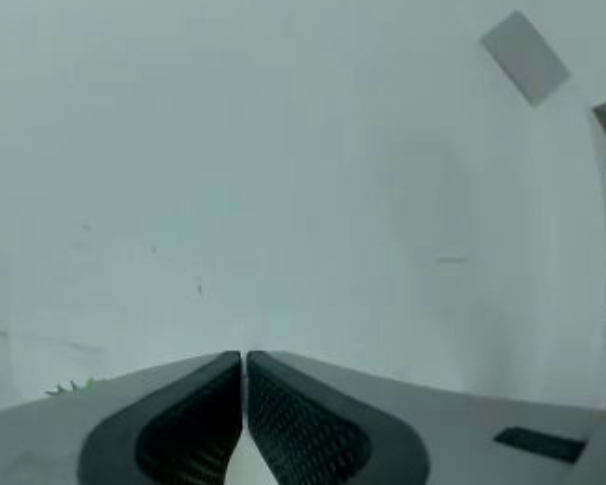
From the camera, how far is the spot at pixel (325, 112)? A rough figure will do.
=> 47 centimetres.
Is it more than 20 centimetres from the camera to the spot at pixel (275, 319)? Yes or no?
=> Yes.
At what distance from the camera does the spot at pixel (314, 185) appear? A rough figure will do.
=> 46 centimetres.
Which of the two, the spot at pixel (364, 38) or the spot at pixel (53, 125), is further from the camera?
=> The spot at pixel (364, 38).
What distance is the spot at pixel (209, 109) from the camera at? A rough figure will do.
=> 41 centimetres.
Guess how far the spot at pixel (38, 364) is from the lens. A rough figure will do.
=> 32 centimetres.
